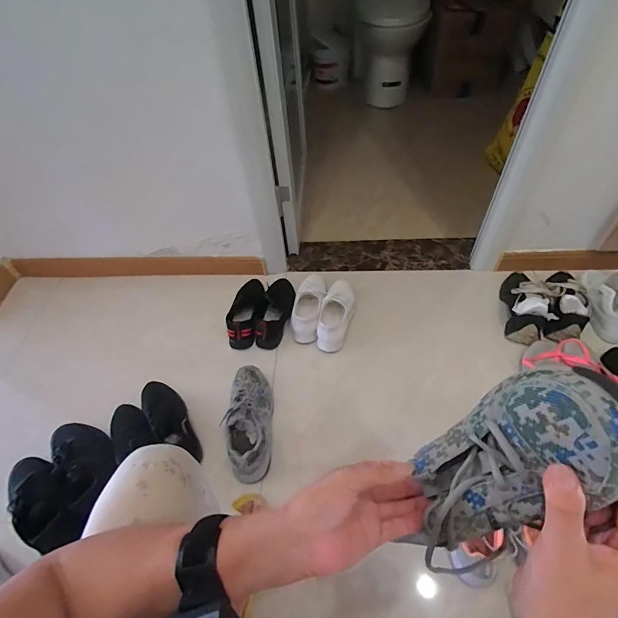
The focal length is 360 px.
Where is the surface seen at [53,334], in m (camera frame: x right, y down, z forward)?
(-0.840, 0.085, 1.190)

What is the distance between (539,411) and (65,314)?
1384 millimetres

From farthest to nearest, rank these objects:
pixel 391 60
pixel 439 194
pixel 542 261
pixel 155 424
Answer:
pixel 391 60 > pixel 439 194 > pixel 542 261 > pixel 155 424

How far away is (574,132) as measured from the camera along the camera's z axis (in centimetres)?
84.3

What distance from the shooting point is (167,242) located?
3.820 feet

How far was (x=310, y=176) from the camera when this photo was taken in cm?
174.4

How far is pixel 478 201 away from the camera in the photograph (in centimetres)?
141.7

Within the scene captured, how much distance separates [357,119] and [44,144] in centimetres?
173.9

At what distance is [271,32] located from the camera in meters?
0.817

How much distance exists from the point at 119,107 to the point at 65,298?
833 millimetres

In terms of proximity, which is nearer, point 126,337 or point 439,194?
point 126,337

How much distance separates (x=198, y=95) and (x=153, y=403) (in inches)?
28.74

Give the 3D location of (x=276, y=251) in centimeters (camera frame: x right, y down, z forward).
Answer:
(-10.7, -19.2, 120.3)

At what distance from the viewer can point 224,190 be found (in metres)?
1.022

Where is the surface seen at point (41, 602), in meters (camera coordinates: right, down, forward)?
(-0.204, 0.225, 0.277)

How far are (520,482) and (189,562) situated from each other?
26.6 cm

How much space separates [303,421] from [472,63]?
2298 millimetres

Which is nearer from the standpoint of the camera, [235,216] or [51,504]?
[51,504]

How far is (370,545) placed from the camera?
0.320m

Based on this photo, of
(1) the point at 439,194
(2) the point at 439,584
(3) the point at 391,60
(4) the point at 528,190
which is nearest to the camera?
(2) the point at 439,584

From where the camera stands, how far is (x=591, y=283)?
1.068m

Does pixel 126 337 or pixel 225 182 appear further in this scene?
pixel 126 337

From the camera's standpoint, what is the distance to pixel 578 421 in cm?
22.7
